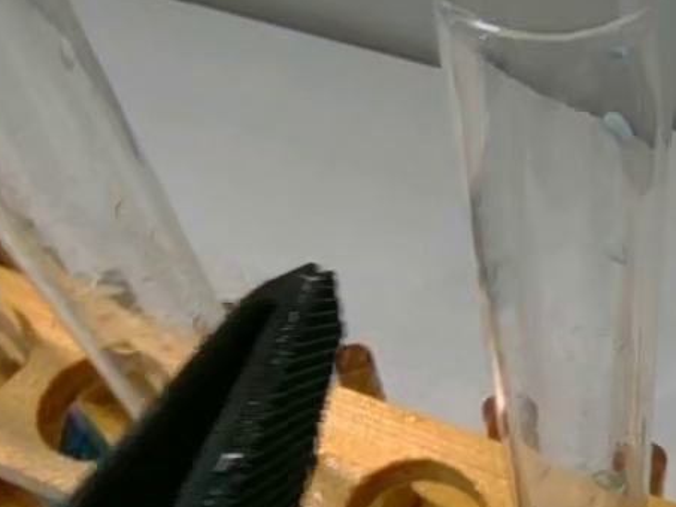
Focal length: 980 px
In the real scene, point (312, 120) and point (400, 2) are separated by 54 mm, point to point.
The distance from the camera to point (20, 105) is 101 mm.
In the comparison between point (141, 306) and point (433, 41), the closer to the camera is point (141, 306).
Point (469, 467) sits 155 mm from the camera.
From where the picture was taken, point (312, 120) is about 364 mm away.
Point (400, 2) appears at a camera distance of 366 mm.
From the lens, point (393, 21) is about 375 mm away.
